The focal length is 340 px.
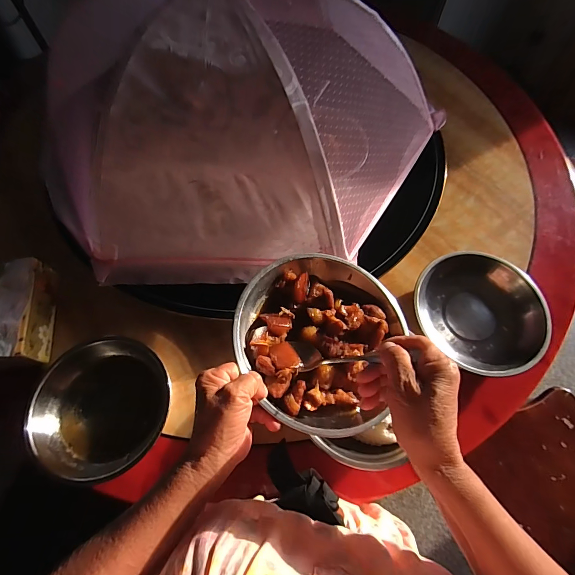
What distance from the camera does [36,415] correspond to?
0.478 meters

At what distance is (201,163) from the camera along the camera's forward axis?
46.8cm

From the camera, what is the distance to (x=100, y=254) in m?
0.546

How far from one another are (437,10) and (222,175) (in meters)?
1.420

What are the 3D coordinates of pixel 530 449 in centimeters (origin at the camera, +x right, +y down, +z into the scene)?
(56.0, 37.4, 78.6)

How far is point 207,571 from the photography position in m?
0.238

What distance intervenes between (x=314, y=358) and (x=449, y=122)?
2.217 ft

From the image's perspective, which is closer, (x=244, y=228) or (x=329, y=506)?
(x=329, y=506)

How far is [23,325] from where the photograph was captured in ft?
1.600

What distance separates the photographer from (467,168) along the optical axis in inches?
28.00

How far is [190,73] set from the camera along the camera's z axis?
427 millimetres

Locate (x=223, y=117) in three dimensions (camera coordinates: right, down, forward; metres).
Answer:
(-0.083, -0.221, 0.441)

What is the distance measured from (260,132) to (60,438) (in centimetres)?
51.0

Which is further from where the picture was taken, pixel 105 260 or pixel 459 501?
pixel 105 260

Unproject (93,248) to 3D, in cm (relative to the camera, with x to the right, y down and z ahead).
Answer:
(-31.1, -6.2, 54.7)

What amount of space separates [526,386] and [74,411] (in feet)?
2.238

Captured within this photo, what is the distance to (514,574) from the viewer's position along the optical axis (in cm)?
23.7

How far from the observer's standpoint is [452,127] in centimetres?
75.4

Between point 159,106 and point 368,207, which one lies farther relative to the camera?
point 368,207

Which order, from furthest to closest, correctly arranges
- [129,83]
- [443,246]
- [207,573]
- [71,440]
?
[443,246] → [71,440] → [129,83] → [207,573]

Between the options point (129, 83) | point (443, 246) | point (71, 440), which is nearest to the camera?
point (129, 83)

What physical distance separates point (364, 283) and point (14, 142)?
0.740 m

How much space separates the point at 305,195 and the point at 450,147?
44.1 centimetres
